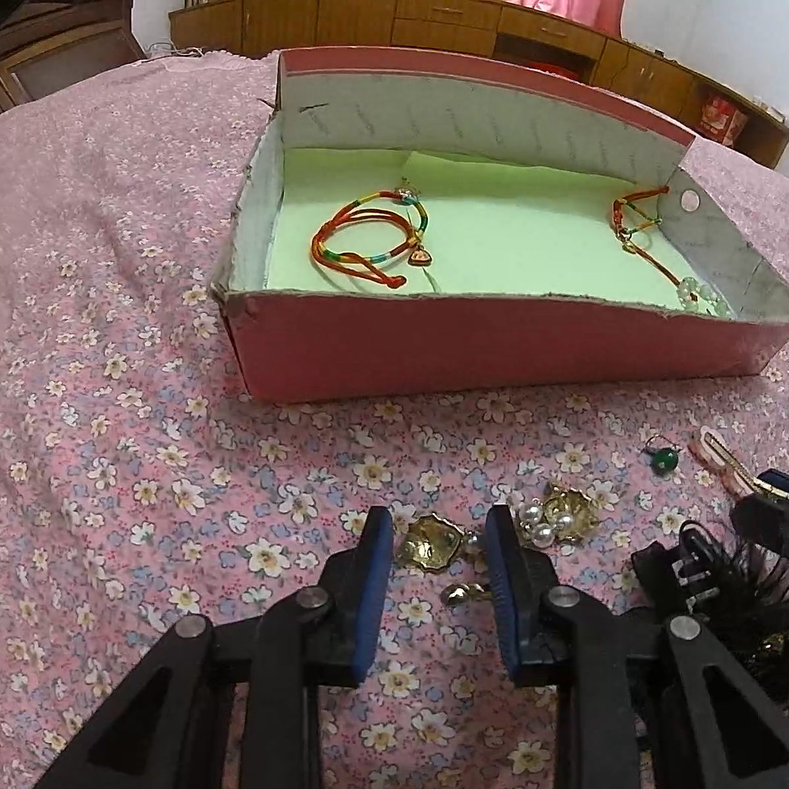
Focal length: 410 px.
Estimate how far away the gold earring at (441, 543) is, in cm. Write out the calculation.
True size: about 1.6 cm
Edge pixels: (429, 571), (452, 521)
Apparent size = sqrt((452 - 429)^2 + (571 - 521)^2) = 55 px
Depth = focal length * true size / apparent size = 410 * 1.6 / 55 = 11.9 cm
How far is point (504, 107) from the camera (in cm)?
18.1
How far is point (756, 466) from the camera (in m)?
0.147
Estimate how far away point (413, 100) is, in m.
0.171
